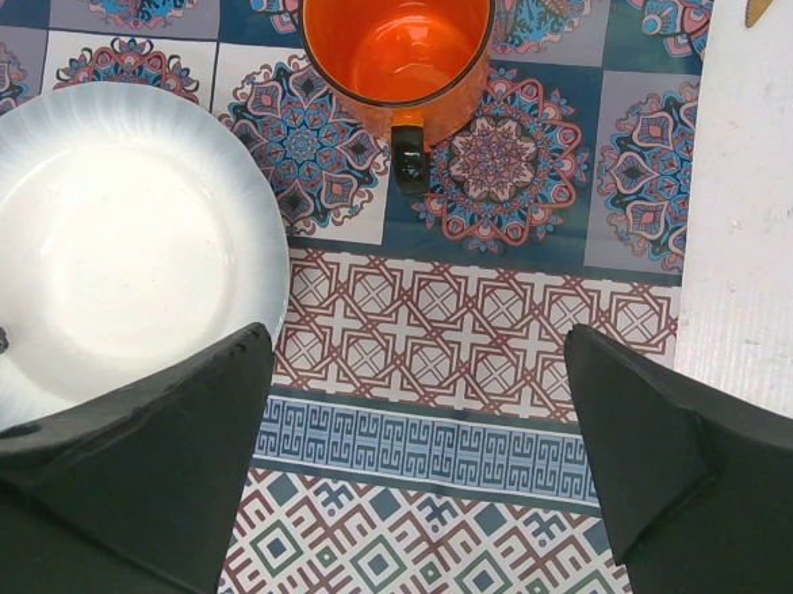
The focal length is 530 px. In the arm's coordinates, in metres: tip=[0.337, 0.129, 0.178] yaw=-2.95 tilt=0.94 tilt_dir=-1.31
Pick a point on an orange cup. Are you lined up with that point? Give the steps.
Orange cup: at (397, 15)
Going straight down, the gripper lands at: (445, 318)
Offset right in the picture ≈ -0.028 m
Offset up in the picture ≈ 0.172 m
Picture right, in the arm's axes = (cos(yaw), sin(yaw)) = (cos(-2.95), sin(-2.95)) = (-0.982, -0.190)
Picture up, in the arm's axes = (-sin(yaw), cos(yaw)) = (0.190, -0.982)
Move = offset right * picture right + offset up * picture up = -0.028 * (-0.982, -0.190) + 0.172 * (0.190, -0.982) = (0.060, -0.164) m
Goal = tip + move = (0.337, 0.129) + (0.060, -0.164) = (0.397, -0.035) m
Length of the move = sqrt(0.060^2 + (-0.164)^2) = 0.175 m
Lined up (within 0.02 m)? 0.175 >= 0.02, so no
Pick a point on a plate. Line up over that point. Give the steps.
Plate: at (138, 242)
Going straight down, the gripper lands at: (445, 318)
Offset right in the picture ≈ -0.184 m
Offset up in the picture ≈ 0.044 m
Picture right, in the arm's axes = (cos(yaw), sin(yaw)) = (cos(-2.95), sin(-2.95)) = (-0.982, -0.190)
Picture up, in the arm's axes = (-sin(yaw), cos(yaw)) = (0.190, -0.982)
Move = offset right * picture right + offset up * picture up = -0.184 * (-0.982, -0.190) + 0.044 * (0.190, -0.982) = (0.189, -0.008) m
Goal = tip + move = (0.337, 0.129) + (0.189, -0.008) = (0.526, 0.121) m
Length of the move = sqrt(0.189^2 + (-0.008)^2) = 0.189 m
Lined up before the move (within 0.02 m)? 0.189 >= 0.02, so no
